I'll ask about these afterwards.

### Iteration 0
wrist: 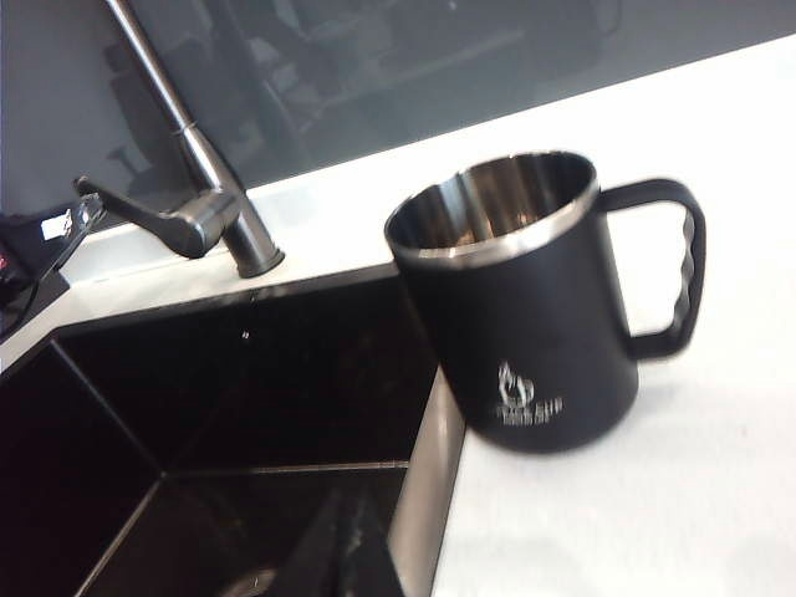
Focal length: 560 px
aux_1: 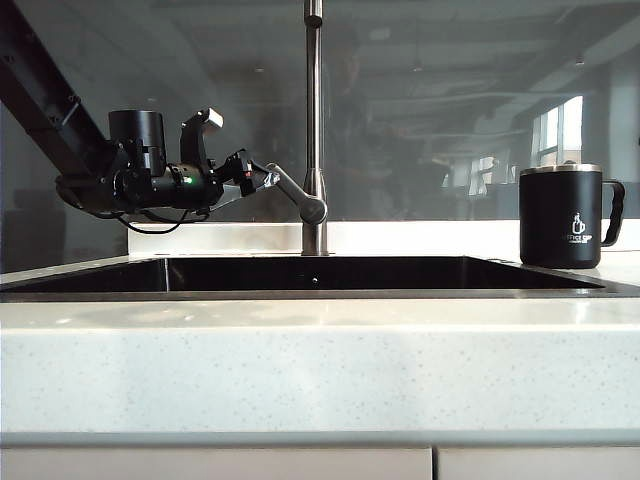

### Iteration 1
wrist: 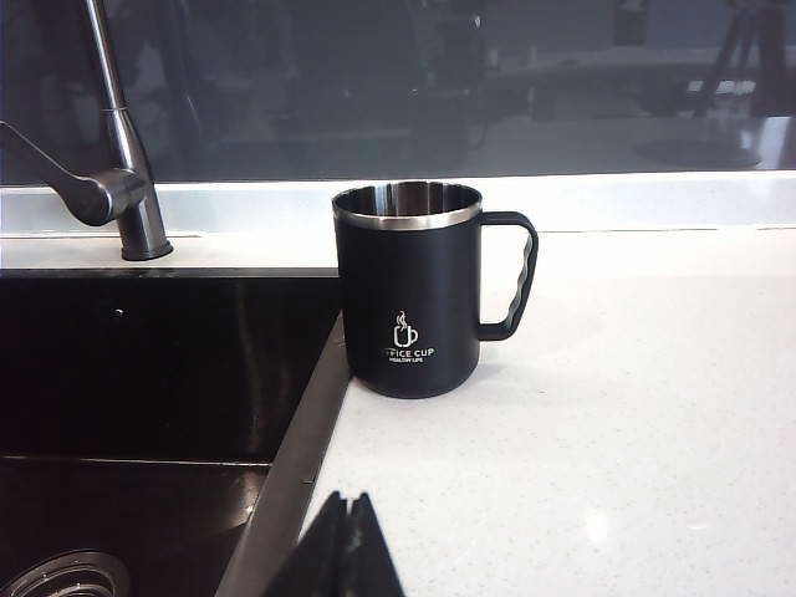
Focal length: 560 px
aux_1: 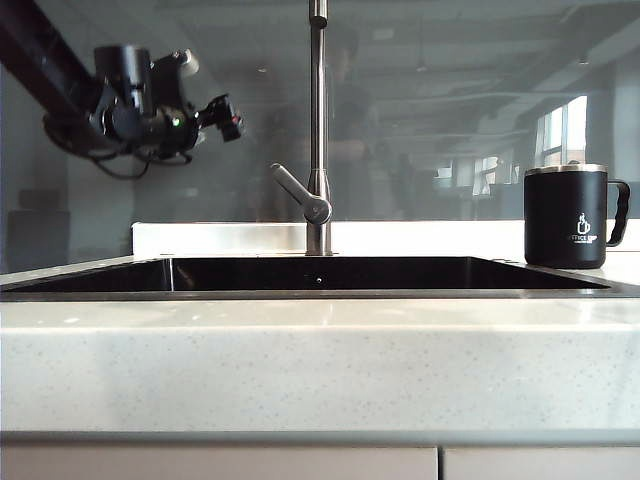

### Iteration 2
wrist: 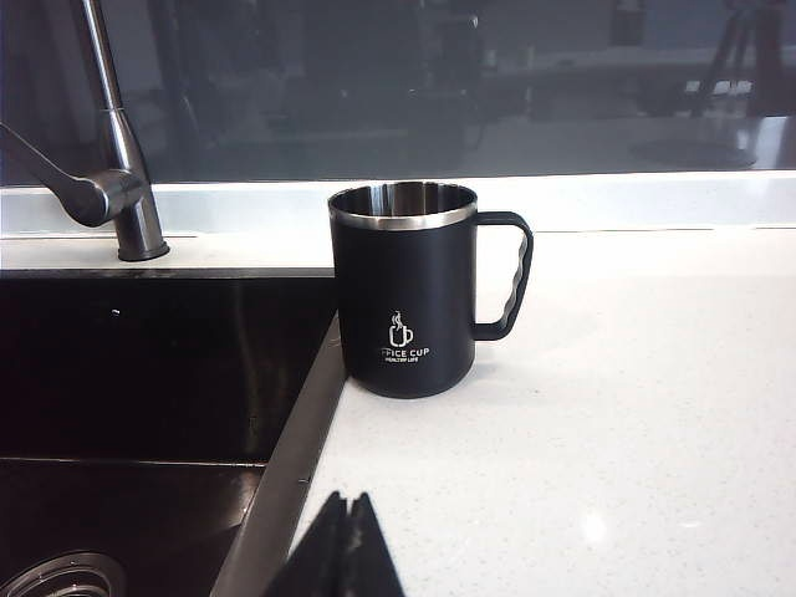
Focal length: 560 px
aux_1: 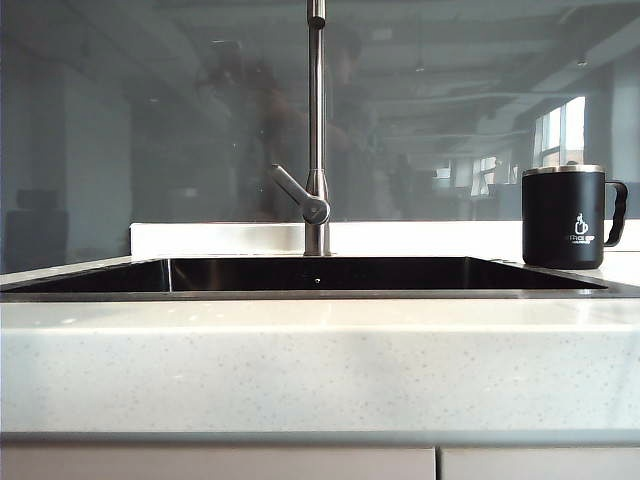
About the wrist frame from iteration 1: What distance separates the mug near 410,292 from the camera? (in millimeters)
~296 mm
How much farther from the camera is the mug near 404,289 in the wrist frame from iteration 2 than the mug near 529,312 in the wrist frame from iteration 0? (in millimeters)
97 mm
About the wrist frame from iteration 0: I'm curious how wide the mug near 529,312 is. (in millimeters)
~110 mm
